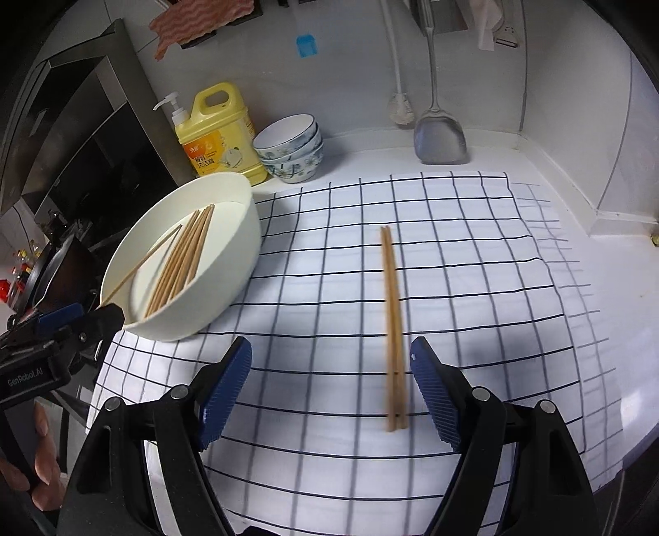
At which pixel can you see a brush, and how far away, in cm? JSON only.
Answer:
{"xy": [400, 107], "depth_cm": 37.0}

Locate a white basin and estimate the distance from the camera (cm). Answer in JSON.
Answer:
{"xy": [231, 264], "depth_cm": 26.0}

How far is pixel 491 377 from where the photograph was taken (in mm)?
188

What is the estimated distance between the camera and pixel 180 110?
0.321 meters

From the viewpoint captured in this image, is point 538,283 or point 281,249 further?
point 281,249

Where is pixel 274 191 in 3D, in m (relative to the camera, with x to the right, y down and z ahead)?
(-0.103, -0.165, 0.436)

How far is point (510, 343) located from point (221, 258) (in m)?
0.304

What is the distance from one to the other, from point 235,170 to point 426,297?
0.397 meters

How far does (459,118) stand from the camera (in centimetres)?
37.9

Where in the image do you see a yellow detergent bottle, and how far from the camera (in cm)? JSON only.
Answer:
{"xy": [218, 136], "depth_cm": 36.0}

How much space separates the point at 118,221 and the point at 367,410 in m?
0.763

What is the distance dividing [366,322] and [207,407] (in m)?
0.198

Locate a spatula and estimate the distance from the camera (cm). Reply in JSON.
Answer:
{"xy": [439, 140], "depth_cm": 34.4}

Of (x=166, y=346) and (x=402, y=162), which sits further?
(x=402, y=162)

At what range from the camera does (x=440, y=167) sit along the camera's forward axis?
38.5cm

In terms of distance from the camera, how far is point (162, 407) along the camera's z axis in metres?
0.060

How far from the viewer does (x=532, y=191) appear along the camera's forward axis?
0.952ft

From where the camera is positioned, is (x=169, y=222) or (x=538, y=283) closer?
(x=538, y=283)

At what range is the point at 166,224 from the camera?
40.4 cm

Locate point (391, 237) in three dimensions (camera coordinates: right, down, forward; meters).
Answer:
(0.077, -0.056, 0.309)

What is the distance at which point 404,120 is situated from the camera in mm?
388

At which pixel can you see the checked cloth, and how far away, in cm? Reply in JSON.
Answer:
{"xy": [330, 268], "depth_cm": 30.1}
